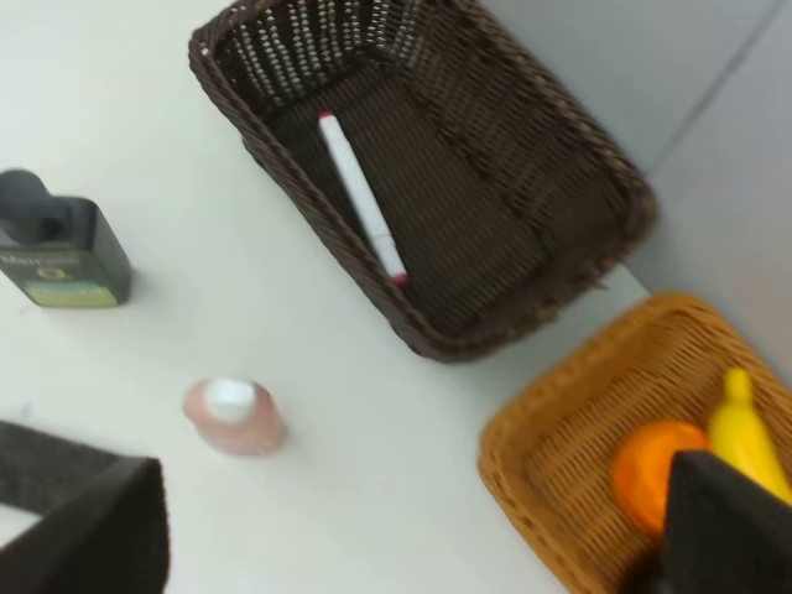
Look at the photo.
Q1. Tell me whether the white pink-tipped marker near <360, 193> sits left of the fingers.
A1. Yes.

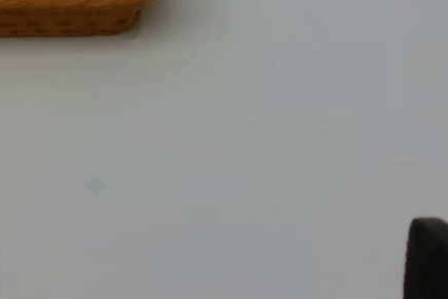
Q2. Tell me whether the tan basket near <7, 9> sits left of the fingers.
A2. Yes.

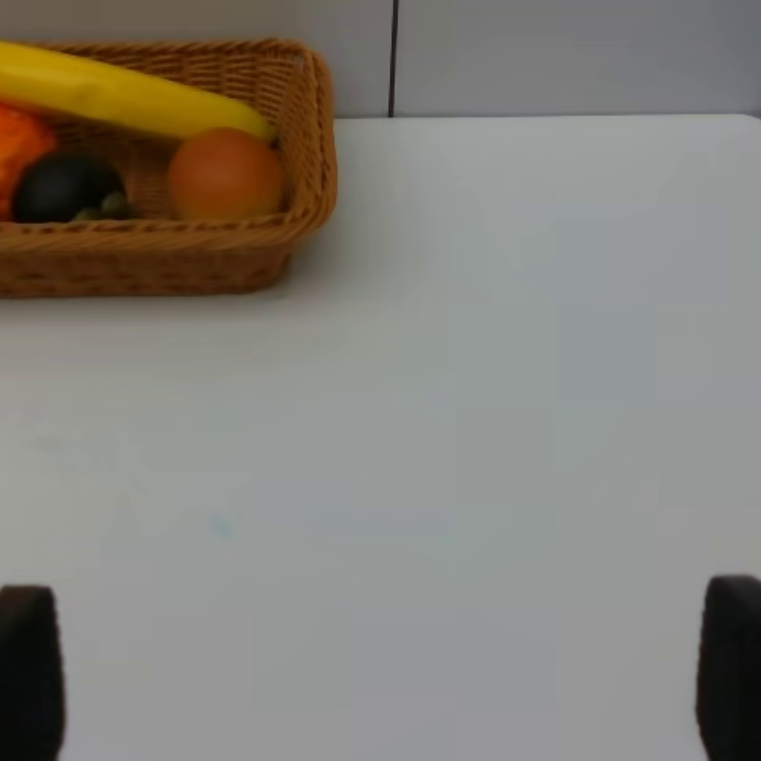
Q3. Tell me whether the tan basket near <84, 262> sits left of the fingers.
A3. Yes.

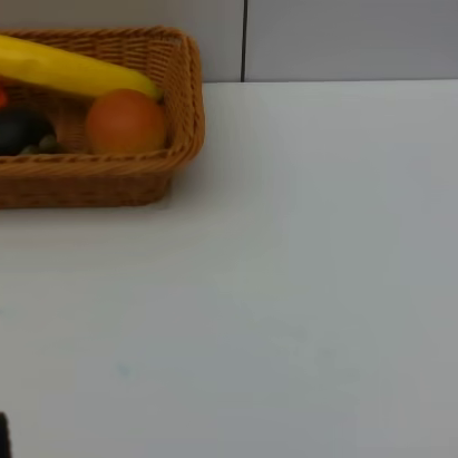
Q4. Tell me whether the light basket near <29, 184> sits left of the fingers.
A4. Yes.

